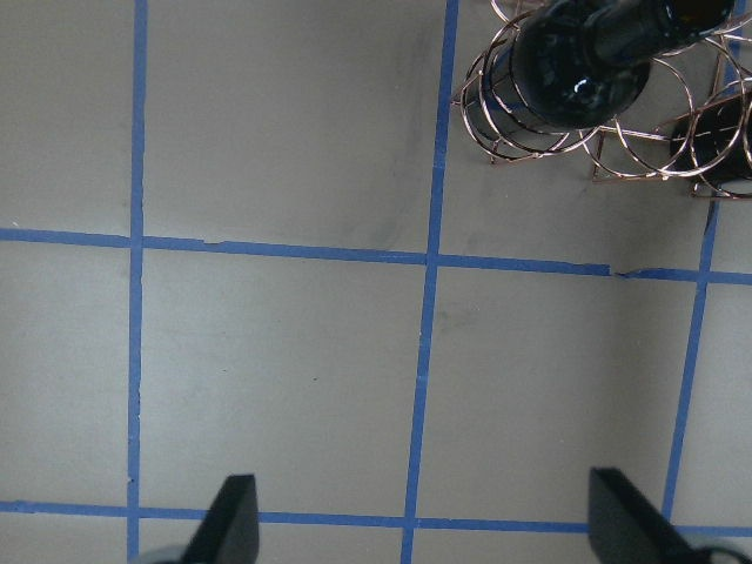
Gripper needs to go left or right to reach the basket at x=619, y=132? right
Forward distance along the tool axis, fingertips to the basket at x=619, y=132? around 0.218 metres
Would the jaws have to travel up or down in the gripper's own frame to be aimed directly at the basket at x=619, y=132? up
